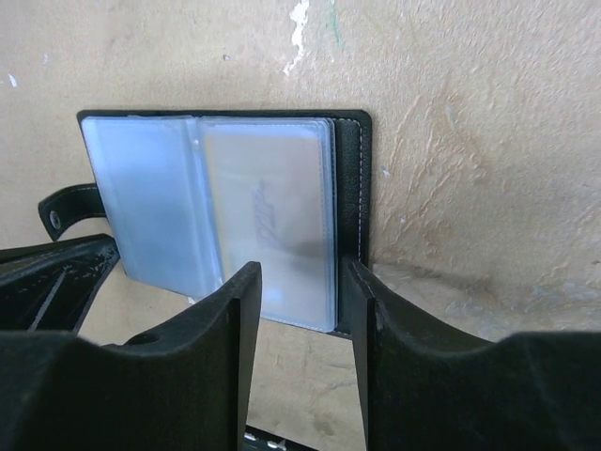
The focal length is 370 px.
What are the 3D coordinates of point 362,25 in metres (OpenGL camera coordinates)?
(0.019, 0.069, -0.123)

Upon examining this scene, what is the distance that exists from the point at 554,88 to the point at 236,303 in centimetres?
11.1

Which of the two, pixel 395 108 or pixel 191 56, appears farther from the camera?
pixel 191 56

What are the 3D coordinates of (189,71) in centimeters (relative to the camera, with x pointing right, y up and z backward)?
(-5.1, 6.9, -15.9)

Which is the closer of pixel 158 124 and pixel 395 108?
pixel 395 108

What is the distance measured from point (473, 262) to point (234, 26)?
129mm

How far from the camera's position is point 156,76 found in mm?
167

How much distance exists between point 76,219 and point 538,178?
0.22 metres

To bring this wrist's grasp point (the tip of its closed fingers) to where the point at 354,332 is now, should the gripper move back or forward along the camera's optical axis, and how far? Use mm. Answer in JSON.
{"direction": "back", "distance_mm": 23}

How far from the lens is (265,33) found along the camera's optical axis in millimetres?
138

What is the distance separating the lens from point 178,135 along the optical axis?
164mm

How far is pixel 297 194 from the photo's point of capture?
0.488 feet

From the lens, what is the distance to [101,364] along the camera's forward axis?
4.0 centimetres

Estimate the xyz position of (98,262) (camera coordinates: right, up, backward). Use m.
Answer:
(-0.118, -0.018, -0.207)

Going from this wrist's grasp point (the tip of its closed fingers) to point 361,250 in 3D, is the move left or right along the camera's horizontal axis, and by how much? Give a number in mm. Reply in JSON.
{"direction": "right", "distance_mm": 24}

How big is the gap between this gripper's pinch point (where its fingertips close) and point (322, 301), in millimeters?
25

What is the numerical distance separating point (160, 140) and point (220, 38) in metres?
0.05

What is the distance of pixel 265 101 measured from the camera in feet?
0.49

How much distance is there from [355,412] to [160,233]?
142mm

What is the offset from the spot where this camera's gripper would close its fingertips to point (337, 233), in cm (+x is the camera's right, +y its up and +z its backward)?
(1.4, 1.5, -0.2)

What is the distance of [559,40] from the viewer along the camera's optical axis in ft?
0.34

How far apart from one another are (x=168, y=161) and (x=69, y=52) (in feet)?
0.27

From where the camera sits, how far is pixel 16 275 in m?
0.17

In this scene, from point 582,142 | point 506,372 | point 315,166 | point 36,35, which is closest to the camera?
point 506,372

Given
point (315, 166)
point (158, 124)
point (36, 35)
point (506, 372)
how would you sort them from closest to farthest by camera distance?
point (506, 372)
point (315, 166)
point (158, 124)
point (36, 35)

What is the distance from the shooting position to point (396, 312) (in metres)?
0.09

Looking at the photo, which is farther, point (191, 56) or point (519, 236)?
point (191, 56)
